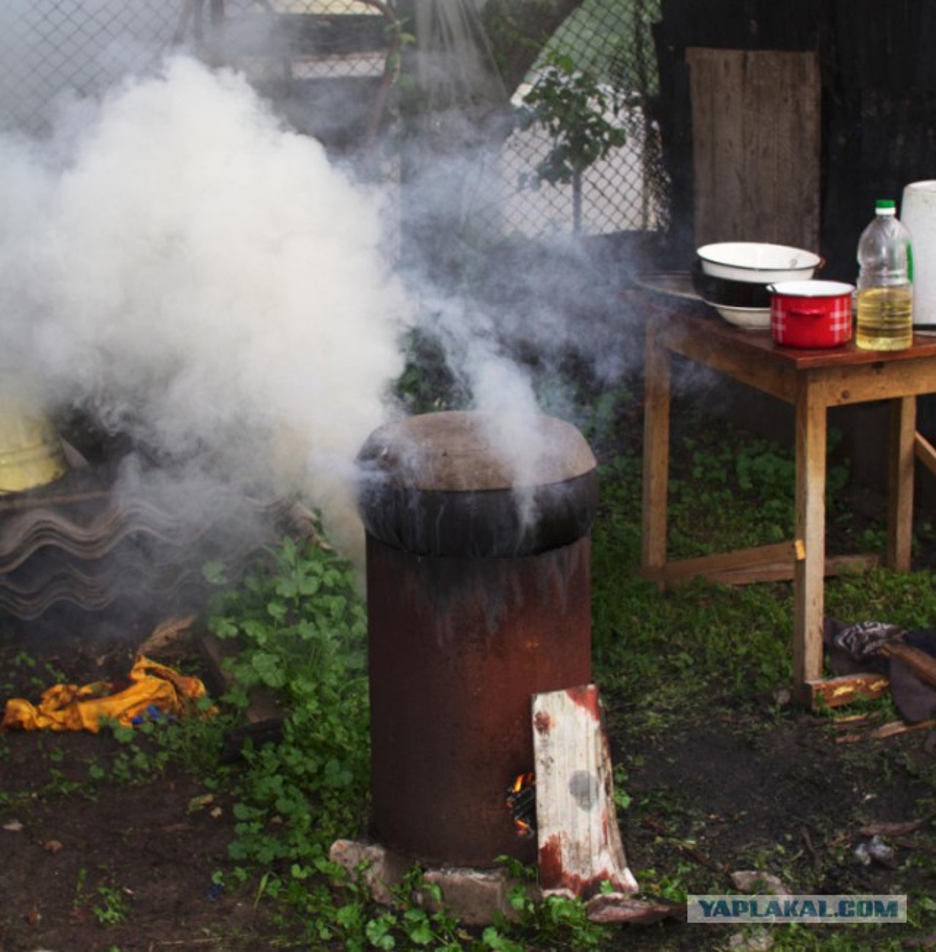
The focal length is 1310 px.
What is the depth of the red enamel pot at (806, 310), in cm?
435.9
